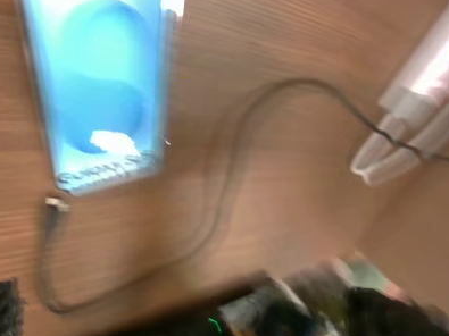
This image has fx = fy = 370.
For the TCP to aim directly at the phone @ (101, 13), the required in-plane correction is 44 mm left and 64 mm up.
